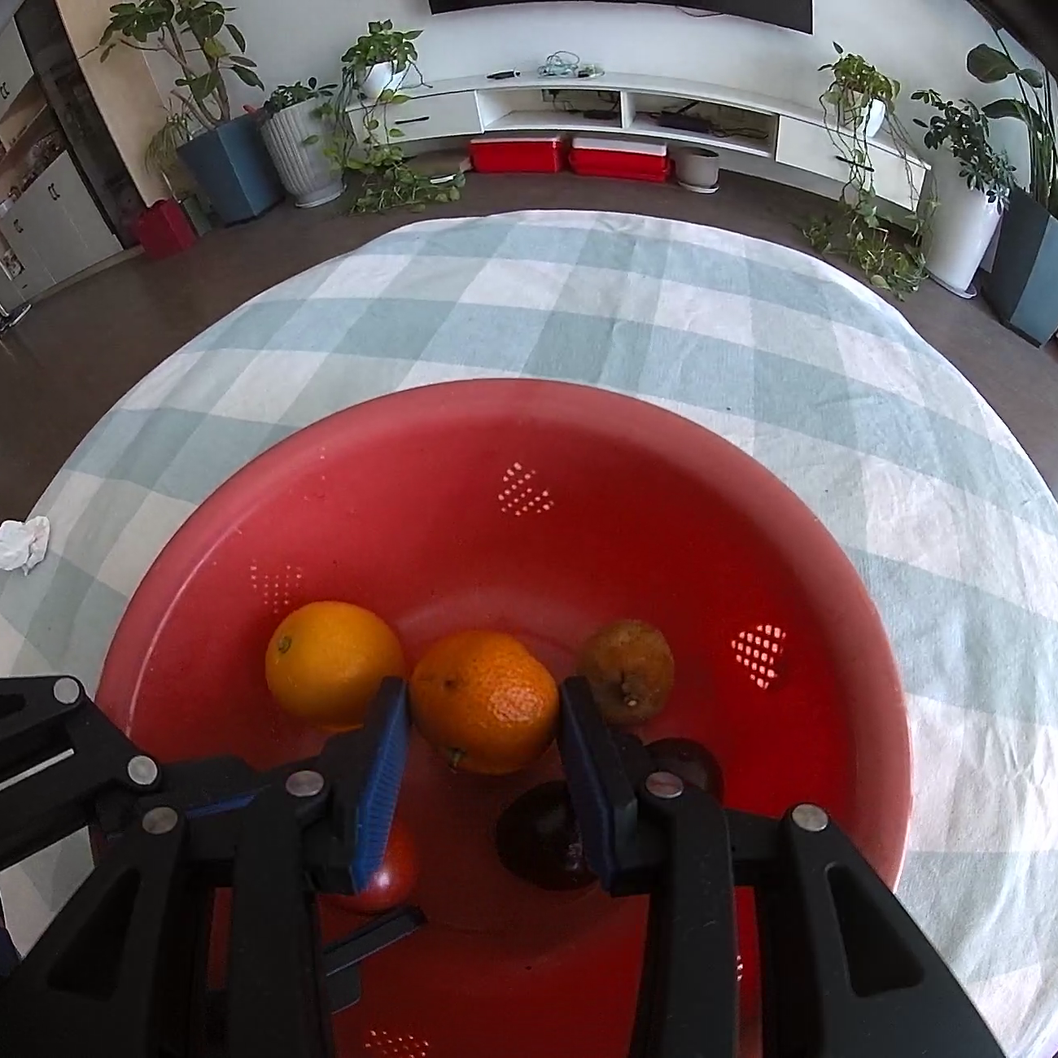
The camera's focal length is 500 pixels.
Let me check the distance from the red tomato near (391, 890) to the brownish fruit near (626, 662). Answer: 3.3 inches
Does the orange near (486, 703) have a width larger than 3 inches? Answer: no
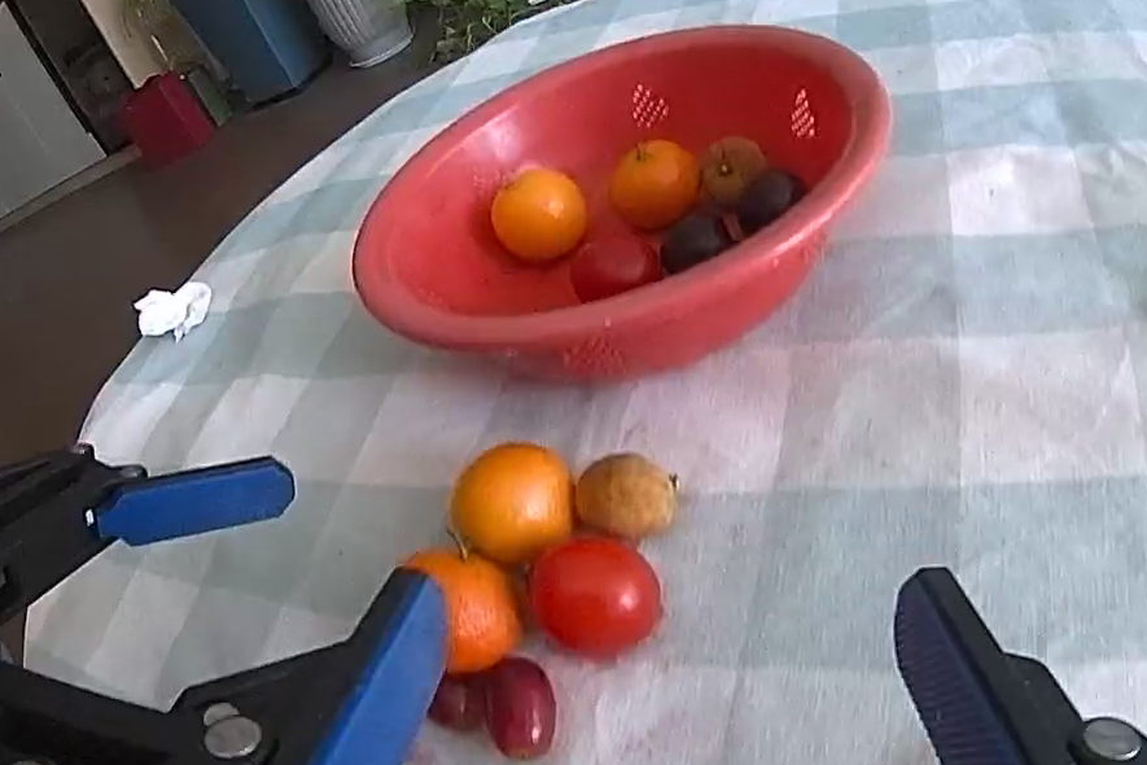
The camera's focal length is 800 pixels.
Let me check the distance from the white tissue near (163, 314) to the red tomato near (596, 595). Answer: 13.8 inches
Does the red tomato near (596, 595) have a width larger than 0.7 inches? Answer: yes
